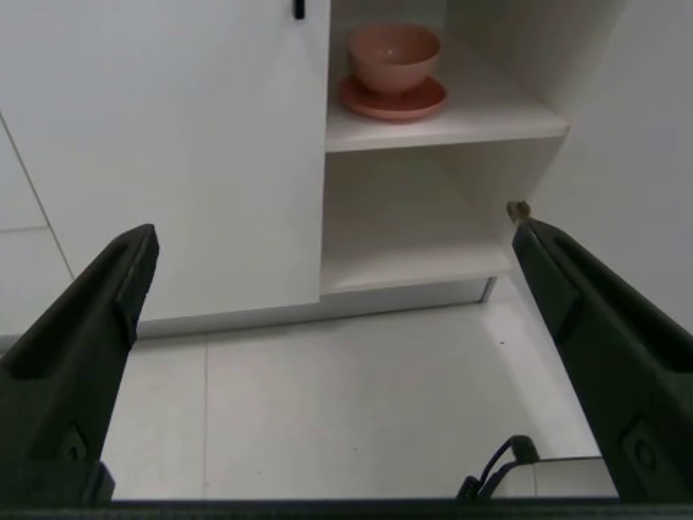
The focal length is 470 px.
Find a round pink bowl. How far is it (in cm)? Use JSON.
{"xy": [391, 48], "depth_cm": 77.7}
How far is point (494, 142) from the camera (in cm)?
87.5
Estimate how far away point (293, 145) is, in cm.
63.8
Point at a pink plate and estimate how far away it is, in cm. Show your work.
Location: (412, 106)
Edge pixels: (341, 98), (445, 100)
Size in the image = sqrt((445 - 341)**2 + (100 - 98)**2) = 104 px
Physical size ~ 15.9 cm
Distance from the camera = focal length * physical size / size in the image = 470 * 15.9 / 104 = 71.9 cm
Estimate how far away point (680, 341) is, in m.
0.083
